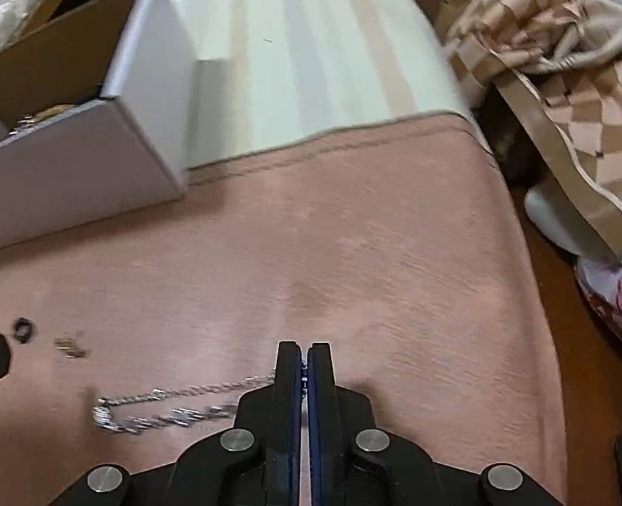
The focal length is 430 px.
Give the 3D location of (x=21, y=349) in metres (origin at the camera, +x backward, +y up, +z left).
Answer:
(-0.180, -0.051, 0.150)

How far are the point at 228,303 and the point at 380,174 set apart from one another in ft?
0.285

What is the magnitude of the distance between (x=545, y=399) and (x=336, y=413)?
0.366ft

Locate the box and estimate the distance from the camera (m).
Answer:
[51, 184], 0.177 m

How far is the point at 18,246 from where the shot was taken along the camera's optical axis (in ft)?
0.698

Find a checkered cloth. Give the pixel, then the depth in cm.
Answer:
(582, 88), 49.6 cm

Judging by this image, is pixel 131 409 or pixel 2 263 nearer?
pixel 131 409

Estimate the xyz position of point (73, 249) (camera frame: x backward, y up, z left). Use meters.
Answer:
(-0.202, 0.002, 0.127)

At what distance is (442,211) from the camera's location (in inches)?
6.83

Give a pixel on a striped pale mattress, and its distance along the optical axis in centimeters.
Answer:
[306,67], 22.9 centimeters

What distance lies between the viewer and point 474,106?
540 mm

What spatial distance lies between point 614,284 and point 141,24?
1.839 ft

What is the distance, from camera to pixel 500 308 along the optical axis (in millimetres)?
150

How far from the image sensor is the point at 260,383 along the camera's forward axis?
0.154 meters

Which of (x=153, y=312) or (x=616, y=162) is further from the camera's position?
(x=616, y=162)

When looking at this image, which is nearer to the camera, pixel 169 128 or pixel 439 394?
pixel 439 394

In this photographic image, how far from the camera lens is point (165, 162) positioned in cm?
18.3

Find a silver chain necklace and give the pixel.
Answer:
(183,417)

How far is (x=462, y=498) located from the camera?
0.217 feet

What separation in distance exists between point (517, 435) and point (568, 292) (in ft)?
1.755

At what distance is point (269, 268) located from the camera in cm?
17.6
